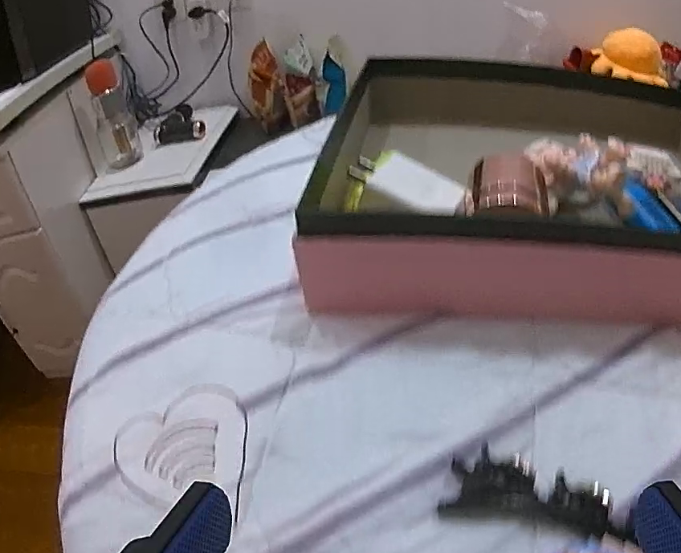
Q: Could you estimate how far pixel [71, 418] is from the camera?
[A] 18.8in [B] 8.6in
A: [B] 8.6in
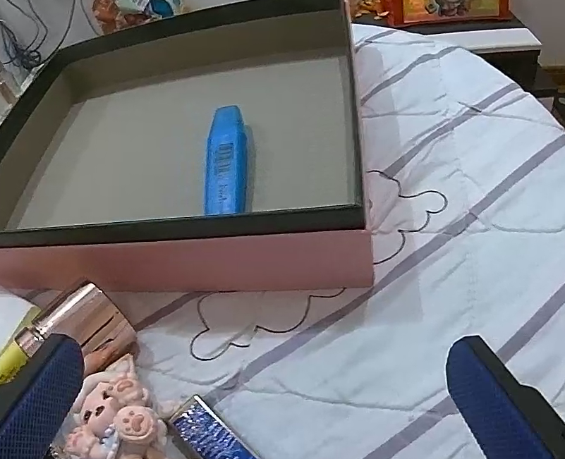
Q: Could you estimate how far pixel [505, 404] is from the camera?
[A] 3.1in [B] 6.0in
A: [A] 3.1in
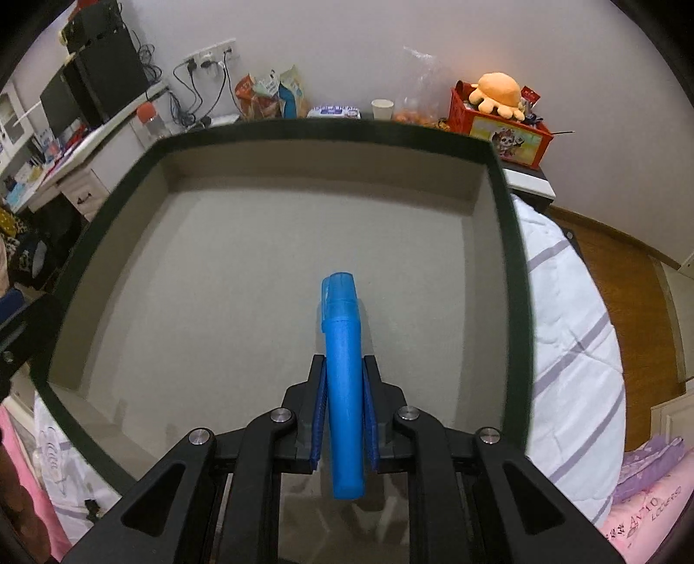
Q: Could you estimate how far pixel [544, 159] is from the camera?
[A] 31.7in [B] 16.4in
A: [A] 31.7in
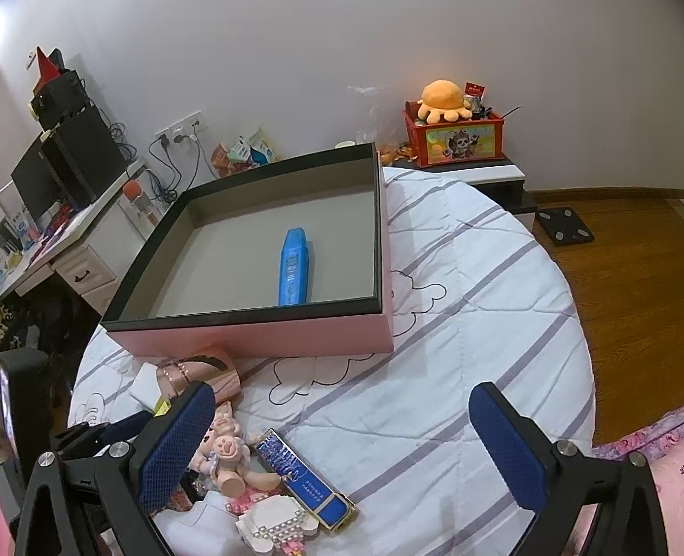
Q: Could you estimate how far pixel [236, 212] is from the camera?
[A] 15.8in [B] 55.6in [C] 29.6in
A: [A] 15.8in
